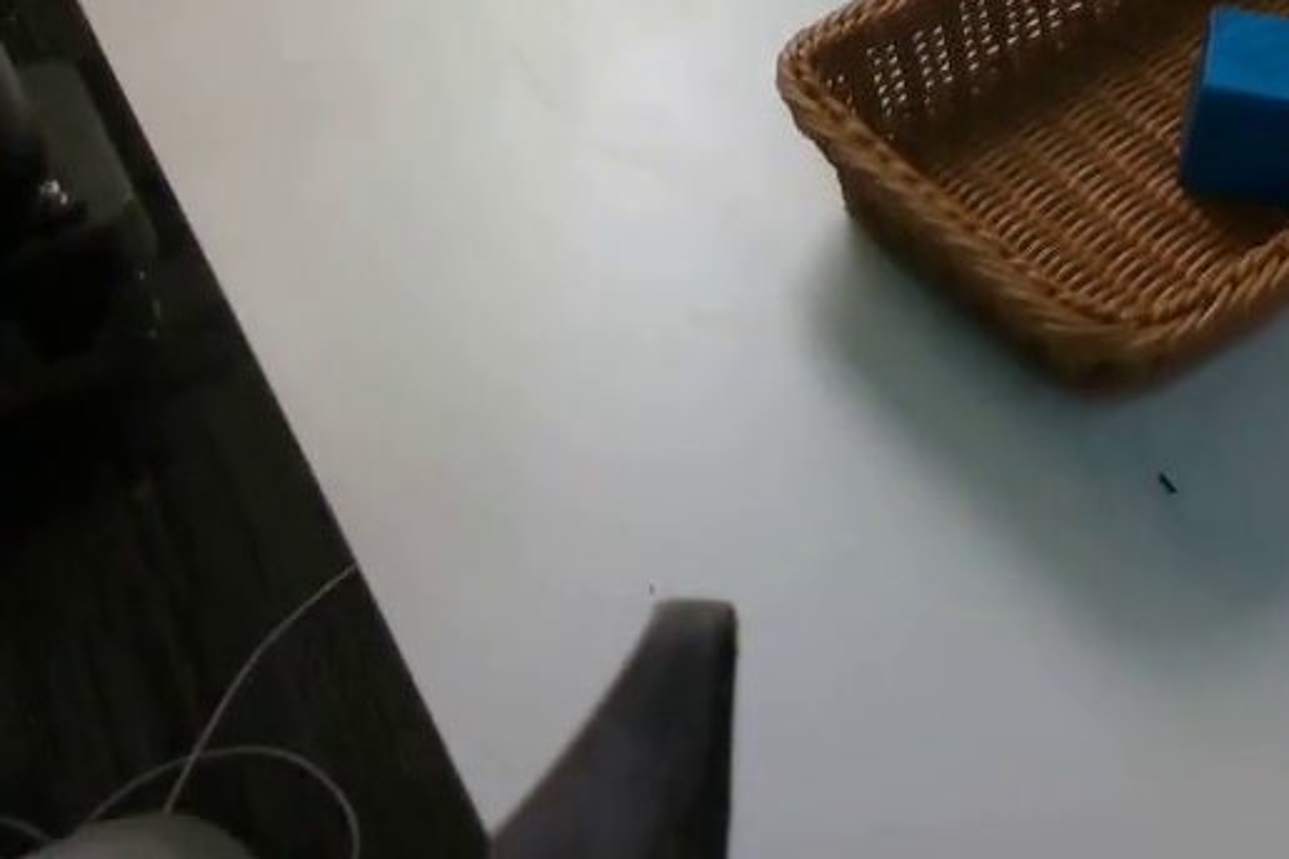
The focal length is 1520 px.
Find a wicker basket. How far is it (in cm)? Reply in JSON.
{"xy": [990, 103], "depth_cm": 63.2}
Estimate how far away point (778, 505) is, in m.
0.514
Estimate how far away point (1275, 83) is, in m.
0.562
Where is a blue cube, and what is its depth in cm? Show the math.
Position in the image: (1267, 91)
Endpoints: (1251, 197), (1279, 17)
Apparent span = sqrt((1279 - 1251)^2 + (197 - 17)^2) = 182 px
True span: about 6.9 cm
Depth = focal length * true span / apparent span = 1520 * 6.9 / 182 = 57.6 cm
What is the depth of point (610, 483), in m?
0.520
